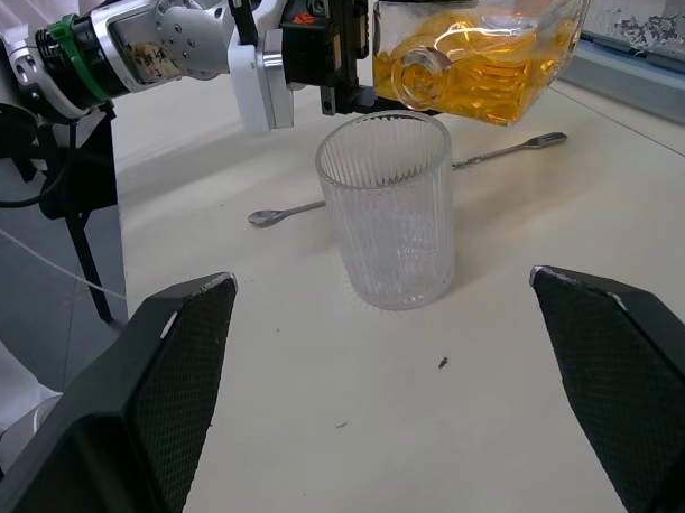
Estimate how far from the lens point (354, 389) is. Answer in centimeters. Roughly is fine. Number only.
23

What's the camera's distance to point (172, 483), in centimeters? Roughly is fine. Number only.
7

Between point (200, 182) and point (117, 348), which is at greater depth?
point (200, 182)

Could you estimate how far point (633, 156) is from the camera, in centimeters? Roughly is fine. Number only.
31

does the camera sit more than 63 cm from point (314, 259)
no

